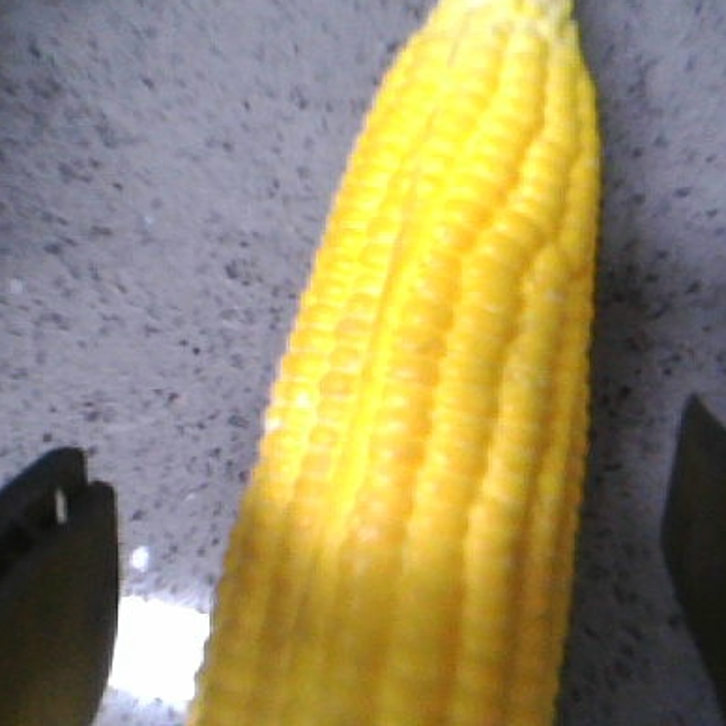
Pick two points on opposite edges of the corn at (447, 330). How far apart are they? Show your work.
Actual span ≈ 4.6 cm
Endpoints: (298, 311), (589, 349)
Span in the image = √((589 − 298)² + (349 − 311)²) = 293 px
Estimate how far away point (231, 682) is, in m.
0.124
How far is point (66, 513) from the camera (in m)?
0.095
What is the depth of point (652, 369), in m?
0.167
